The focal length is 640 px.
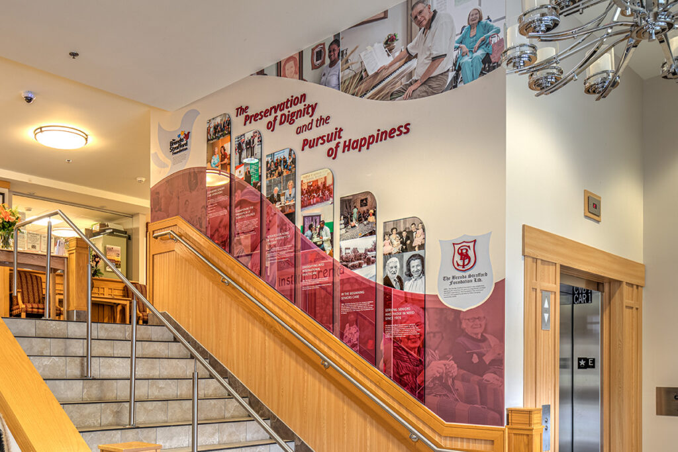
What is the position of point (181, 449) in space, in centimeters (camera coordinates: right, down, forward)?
(-111, 157, 454)

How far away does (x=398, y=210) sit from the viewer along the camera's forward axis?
4.59 metres

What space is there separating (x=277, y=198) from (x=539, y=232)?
88.9 inches

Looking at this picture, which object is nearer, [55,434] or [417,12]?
[55,434]

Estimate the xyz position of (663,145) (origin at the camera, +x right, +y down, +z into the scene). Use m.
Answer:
(3.10, -0.76, 6.14)

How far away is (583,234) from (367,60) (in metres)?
2.16

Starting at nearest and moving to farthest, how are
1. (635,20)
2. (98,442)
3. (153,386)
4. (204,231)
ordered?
(635,20)
(98,442)
(153,386)
(204,231)

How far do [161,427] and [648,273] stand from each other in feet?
14.7

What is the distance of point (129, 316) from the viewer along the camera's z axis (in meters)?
9.91

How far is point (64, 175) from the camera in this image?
32.8 ft

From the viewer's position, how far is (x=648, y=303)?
5934 millimetres

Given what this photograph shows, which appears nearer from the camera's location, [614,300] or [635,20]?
[635,20]

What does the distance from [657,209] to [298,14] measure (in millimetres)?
3783

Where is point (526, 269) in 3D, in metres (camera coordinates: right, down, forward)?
(1.22, 0.28, 4.17)

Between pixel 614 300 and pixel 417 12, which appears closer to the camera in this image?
pixel 417 12

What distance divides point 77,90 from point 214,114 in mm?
1553

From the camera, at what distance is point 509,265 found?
4016mm

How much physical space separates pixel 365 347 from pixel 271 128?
87.6 inches

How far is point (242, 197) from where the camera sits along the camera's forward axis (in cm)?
592

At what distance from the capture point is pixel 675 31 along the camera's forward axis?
18.4 ft

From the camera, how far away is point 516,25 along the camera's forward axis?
8.55 feet

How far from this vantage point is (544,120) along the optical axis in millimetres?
4590

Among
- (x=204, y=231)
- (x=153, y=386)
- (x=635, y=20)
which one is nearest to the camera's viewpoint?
(x=635, y=20)
